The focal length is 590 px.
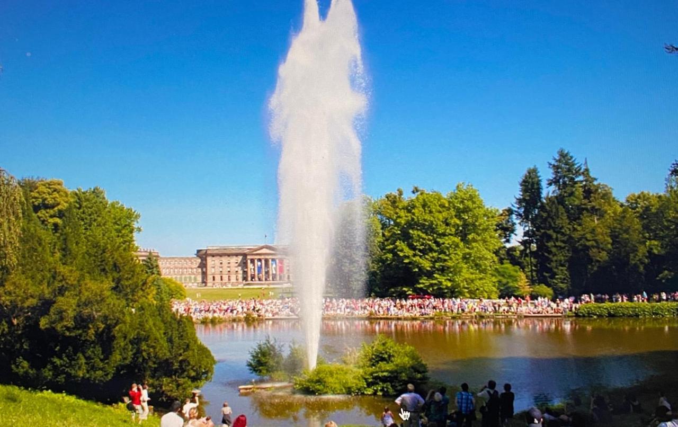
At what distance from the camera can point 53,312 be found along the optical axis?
56.5 ft

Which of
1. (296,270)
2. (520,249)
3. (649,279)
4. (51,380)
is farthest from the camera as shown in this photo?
(520,249)

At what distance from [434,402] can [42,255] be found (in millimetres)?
12698

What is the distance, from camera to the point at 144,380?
19.0 meters

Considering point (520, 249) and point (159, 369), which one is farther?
point (520, 249)

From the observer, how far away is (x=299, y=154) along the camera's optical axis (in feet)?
78.1

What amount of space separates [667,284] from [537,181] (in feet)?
72.6

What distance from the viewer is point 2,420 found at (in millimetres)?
12305

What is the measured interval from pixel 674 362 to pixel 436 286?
30.0 m

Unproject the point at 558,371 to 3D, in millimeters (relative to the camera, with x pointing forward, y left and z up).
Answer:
(22656, -8362, -6037)

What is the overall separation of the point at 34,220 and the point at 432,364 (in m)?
16.4

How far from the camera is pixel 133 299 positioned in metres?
24.9

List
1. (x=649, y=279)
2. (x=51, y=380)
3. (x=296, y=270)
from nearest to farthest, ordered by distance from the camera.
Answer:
1. (x=51, y=380)
2. (x=296, y=270)
3. (x=649, y=279)

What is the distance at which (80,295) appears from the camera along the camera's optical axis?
17938 mm

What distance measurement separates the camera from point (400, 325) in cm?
4181

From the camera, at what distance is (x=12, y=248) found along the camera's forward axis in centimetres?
1528

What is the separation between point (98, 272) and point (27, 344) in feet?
15.8

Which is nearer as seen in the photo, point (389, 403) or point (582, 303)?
point (389, 403)

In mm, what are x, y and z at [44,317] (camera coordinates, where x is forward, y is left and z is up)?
(17141, 8514, -3006)

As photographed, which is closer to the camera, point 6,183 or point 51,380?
point 6,183

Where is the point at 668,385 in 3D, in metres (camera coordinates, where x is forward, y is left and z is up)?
(18.98, -10.53, -5.52)

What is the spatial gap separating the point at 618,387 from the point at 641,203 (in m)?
57.2

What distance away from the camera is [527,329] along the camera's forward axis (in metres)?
37.7
